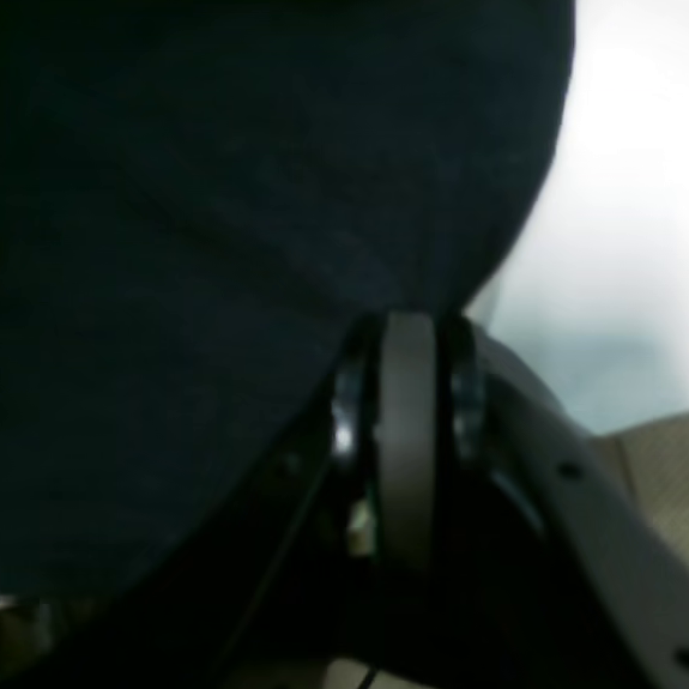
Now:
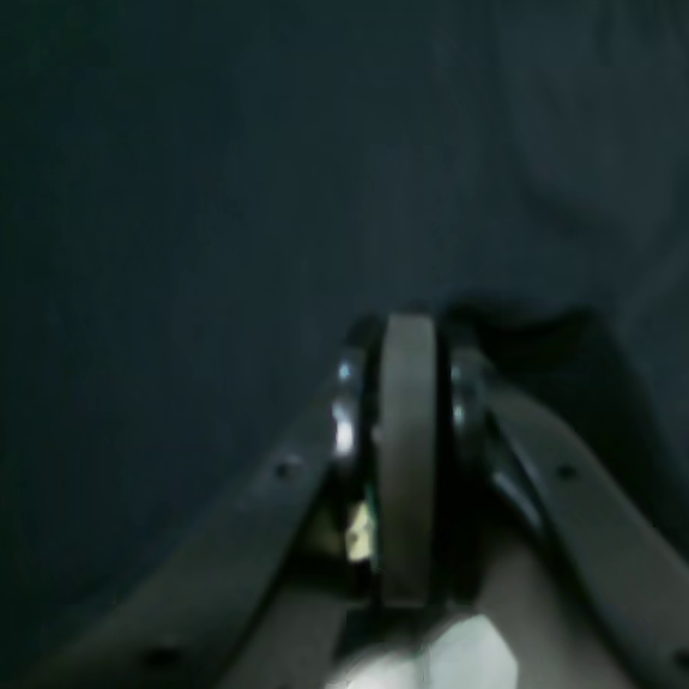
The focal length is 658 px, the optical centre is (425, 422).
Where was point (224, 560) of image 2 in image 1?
on the gripper
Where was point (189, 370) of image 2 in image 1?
out of view
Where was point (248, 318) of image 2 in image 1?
out of view
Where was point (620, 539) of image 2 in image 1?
on the gripper
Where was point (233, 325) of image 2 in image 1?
out of view
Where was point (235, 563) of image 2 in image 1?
on the gripper
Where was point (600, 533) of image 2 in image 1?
on the gripper
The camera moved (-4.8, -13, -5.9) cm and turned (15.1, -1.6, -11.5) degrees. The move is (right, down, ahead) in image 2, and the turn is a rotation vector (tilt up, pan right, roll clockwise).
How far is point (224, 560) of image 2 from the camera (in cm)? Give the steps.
Same point in image 1: it moves with the camera, so can't triangulate
Estimated depth ≈ 7.0 cm
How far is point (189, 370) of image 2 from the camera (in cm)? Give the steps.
Same point in image 1: out of view, so can't triangulate
Estimated depth ≈ 21.2 cm
